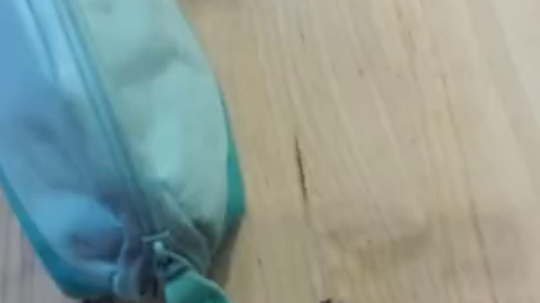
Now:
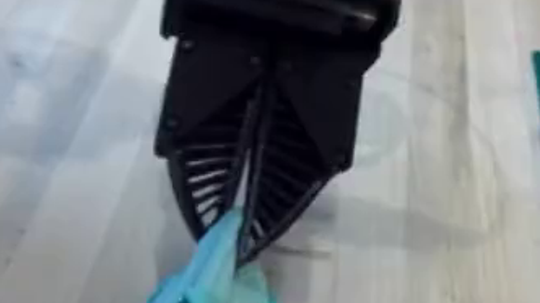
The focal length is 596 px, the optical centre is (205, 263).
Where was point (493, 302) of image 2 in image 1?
out of view
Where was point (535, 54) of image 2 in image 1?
out of view
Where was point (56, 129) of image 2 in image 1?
out of view
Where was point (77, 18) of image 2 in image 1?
out of view
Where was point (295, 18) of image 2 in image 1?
out of view
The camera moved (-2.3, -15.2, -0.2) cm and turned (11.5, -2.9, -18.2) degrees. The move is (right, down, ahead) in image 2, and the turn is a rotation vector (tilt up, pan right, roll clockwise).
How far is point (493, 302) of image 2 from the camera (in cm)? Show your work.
In image 1: out of view, so can't triangulate
Depth by eye ≈ 35.9 cm
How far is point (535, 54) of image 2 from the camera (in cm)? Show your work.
In image 1: out of view, so can't triangulate
Depth by eye ≈ 50.0 cm
